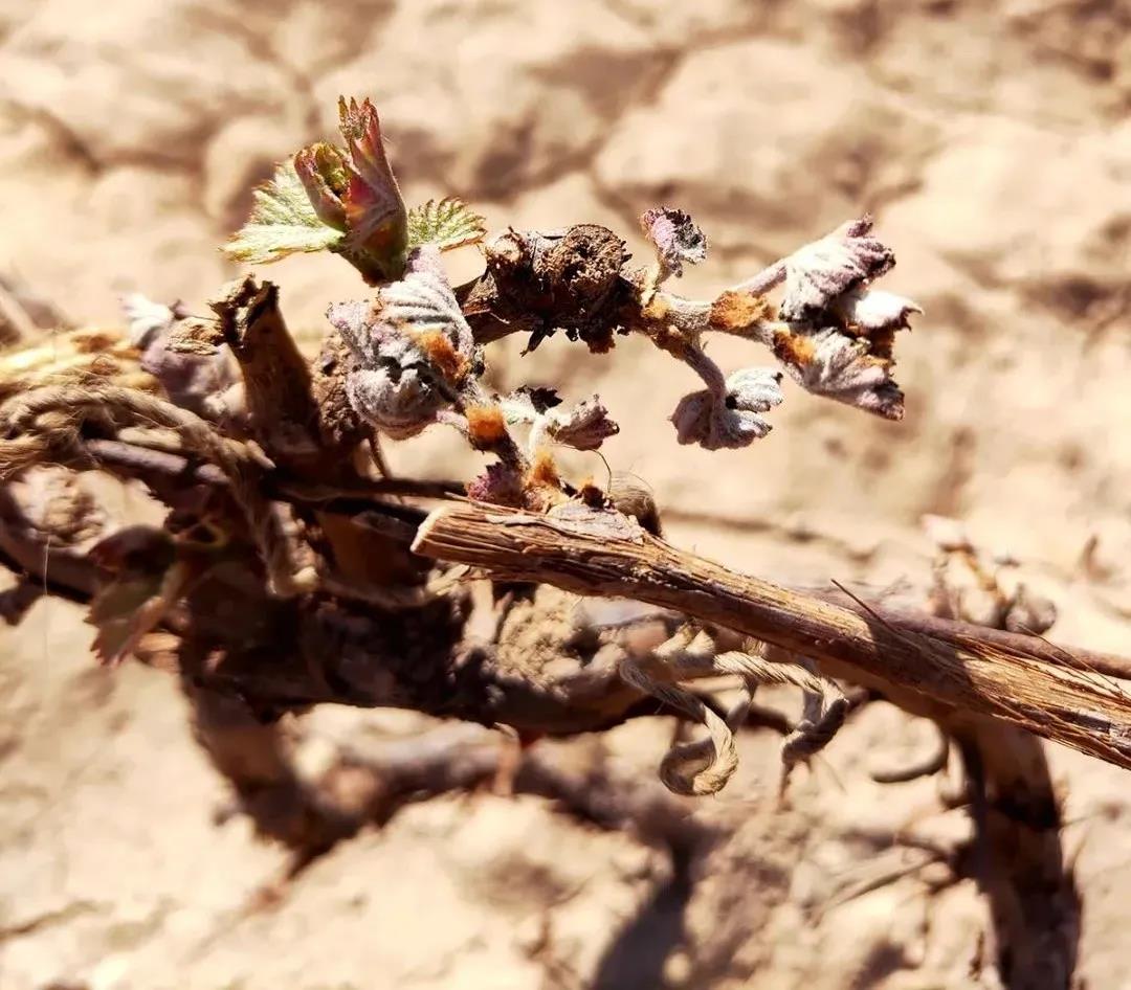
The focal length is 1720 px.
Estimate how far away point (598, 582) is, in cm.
26.3
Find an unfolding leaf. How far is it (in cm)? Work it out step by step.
Location: (372, 197)
Edges: (354, 99), (383, 278)
Span in pixels = √((383 - 354)² + (278 - 99)²) = 181 px
Actual span ≈ 2.8 cm
Distance = focal length × actual span / span in pixels = 1720 × 2.8 / 181 = 26.6 cm
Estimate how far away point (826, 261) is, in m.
0.258
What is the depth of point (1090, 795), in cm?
36.7
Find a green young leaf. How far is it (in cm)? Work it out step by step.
Location: (281, 222)
Edges: (237, 259), (309, 199)
Span in pixels = √((309 - 237)² + (259 - 199)²) = 94 px
Actual span ≈ 1.5 cm
Distance = focal length × actual span / span in pixels = 1720 × 1.5 / 94 = 27.4 cm
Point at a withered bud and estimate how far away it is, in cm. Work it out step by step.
Location: (729, 411)
Edges: (677, 436), (779, 386)
Span in pixels = √((779 - 677)² + (436 - 386)²) = 114 px
Actual span ≈ 1.8 cm
Distance = focal length × actual span / span in pixels = 1720 × 1.8 / 114 = 27.2 cm
